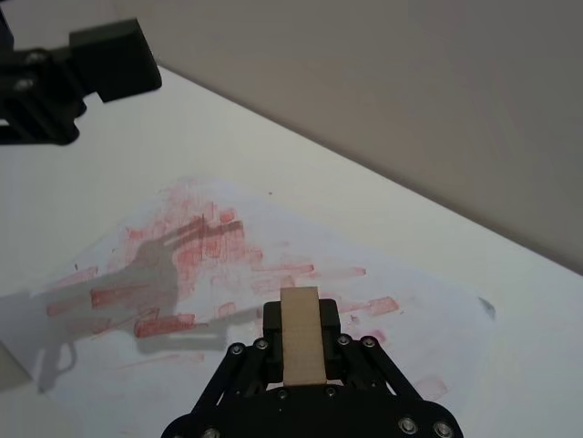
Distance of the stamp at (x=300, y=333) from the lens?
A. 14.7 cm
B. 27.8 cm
A. 14.7 cm
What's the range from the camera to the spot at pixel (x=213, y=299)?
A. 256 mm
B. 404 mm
A. 256 mm
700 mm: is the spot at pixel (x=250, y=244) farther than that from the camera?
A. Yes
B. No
B. No
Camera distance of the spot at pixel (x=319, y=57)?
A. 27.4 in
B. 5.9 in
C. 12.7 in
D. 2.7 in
C. 12.7 in
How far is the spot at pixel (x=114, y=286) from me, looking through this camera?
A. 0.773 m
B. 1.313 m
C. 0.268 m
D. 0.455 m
C. 0.268 m
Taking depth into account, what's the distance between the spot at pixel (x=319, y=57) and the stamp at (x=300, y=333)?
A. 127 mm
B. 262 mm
B. 262 mm
